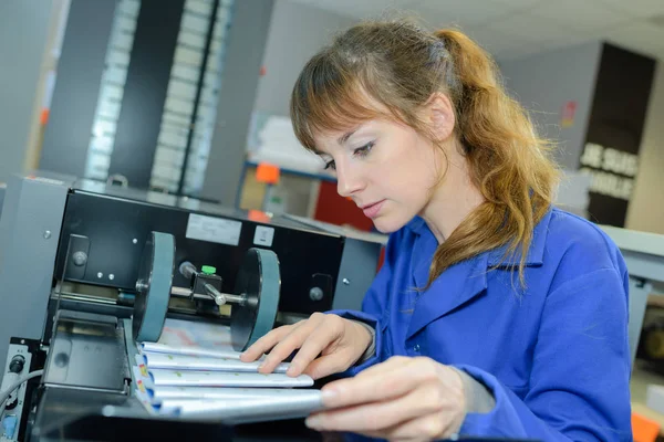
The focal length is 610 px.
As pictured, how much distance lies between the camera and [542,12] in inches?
195

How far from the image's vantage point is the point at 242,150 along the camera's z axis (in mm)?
3369

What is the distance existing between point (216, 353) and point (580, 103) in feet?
17.8

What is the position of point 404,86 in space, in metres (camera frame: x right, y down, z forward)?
(0.11, -0.20, 0.88)

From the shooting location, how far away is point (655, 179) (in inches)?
219

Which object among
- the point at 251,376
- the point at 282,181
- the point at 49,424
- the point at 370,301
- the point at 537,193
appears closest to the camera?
the point at 49,424

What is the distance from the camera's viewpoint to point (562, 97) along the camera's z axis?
18.8 ft

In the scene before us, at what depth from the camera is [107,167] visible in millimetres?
3096

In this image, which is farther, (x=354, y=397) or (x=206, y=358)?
(x=206, y=358)

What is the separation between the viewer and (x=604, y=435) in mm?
663

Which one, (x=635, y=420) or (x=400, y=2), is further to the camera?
(x=400, y=2)

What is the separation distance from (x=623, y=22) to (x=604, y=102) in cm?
77

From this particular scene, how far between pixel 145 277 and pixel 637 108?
5670mm

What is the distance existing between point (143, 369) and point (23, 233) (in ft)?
1.38

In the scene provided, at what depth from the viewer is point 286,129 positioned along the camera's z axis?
4.83 meters

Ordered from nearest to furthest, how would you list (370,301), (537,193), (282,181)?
1. (537,193)
2. (370,301)
3. (282,181)

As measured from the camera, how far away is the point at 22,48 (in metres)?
2.08

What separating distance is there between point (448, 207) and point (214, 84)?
2.59 metres

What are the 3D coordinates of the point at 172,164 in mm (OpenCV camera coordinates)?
(-855, -305, 3248)

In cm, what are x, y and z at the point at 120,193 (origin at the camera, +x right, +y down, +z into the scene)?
(-38, -5, 108)

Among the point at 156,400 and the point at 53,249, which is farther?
the point at 53,249

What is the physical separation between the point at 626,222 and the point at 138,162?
4.36 meters

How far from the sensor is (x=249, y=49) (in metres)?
3.32
